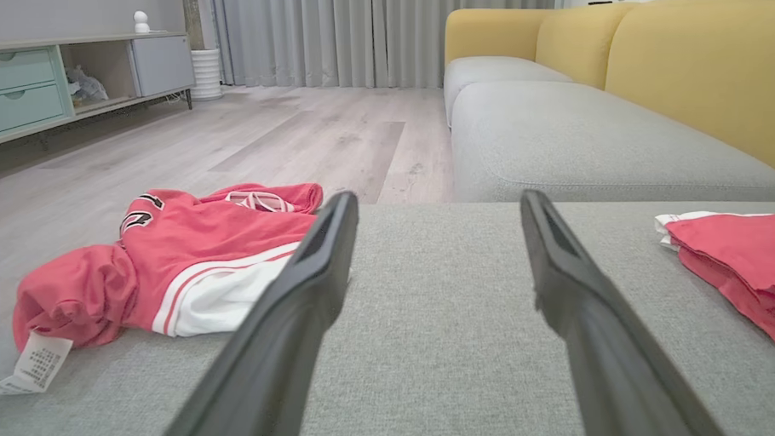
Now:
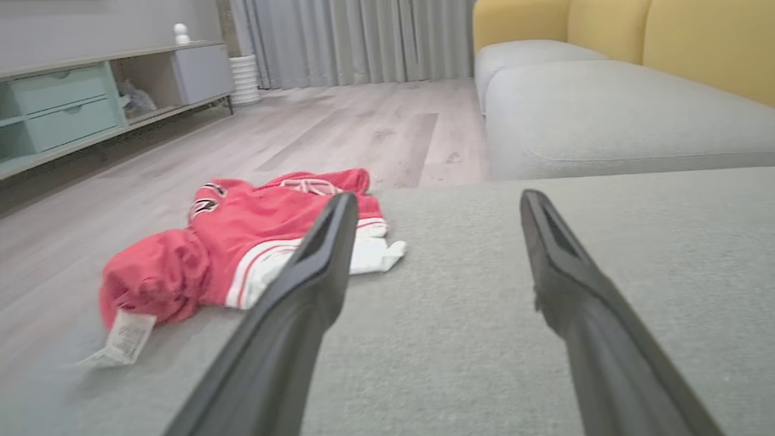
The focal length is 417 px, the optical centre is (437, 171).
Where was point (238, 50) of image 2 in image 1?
[201, 43]
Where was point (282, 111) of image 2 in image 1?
[244, 108]
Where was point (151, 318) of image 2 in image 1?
[67, 341]
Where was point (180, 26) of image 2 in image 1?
[140, 14]
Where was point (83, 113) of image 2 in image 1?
[26, 99]
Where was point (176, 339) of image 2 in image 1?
[94, 366]
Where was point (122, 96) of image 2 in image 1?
[71, 83]
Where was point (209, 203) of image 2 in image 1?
[143, 217]
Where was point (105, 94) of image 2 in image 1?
[52, 80]
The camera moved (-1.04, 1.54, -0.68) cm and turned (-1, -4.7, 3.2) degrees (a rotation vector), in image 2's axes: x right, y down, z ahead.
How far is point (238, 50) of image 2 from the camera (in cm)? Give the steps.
Same point in image 1: (201, 43)
Lens distortion: small
With the camera's turn undone = (201, 43) rotated by (1, 4.7, -3.2) degrees = (237, 53)
Parallax in y = 53 - 50 = 3 px, too small to triangulate
Depth by eye ≈ 318.1 cm
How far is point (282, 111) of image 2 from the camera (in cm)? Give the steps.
Same point in image 1: (244, 108)
Lens distortion: small
With the camera's turn undone = (244, 108) rotated by (1, 4.7, -3.2) degrees = (280, 112)
Parallax in x = 280 - 282 = -2 px, too small to triangulate
Depth by eye ≈ 289.2 cm
